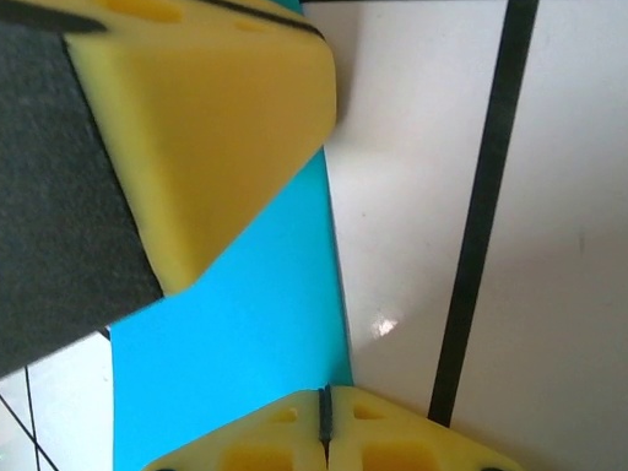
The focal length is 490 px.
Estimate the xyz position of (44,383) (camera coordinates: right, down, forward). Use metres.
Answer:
(-0.121, 0.066, 0.215)

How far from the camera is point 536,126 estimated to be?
0.202 feet

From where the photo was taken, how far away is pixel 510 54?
0.204ft

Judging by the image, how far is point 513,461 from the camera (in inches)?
2.64

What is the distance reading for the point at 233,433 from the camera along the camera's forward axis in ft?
0.239

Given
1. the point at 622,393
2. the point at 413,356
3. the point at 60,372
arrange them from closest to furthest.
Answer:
the point at 622,393
the point at 413,356
the point at 60,372

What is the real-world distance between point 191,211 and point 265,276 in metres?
0.043

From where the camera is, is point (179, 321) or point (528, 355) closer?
point (528, 355)

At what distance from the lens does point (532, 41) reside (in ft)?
0.197

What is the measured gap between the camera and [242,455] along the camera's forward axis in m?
0.070

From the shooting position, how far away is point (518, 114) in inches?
2.48

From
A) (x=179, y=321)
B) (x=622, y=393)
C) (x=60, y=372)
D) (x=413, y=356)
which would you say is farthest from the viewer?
(x=60, y=372)

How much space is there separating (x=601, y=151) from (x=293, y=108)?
0.040m

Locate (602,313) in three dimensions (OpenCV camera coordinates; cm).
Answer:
(3.7, 1.0, 6.0)

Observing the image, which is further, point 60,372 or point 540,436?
point 60,372

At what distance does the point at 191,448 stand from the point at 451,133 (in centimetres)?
5.8

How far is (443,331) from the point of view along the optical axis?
0.076 m

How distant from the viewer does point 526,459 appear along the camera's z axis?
71 mm

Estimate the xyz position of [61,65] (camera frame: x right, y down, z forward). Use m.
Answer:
(-0.024, -0.016, 0.045)

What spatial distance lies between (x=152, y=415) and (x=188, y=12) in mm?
125

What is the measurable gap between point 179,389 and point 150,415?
0.93 inches

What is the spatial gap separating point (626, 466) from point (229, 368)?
82 mm

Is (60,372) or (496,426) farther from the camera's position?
(60,372)
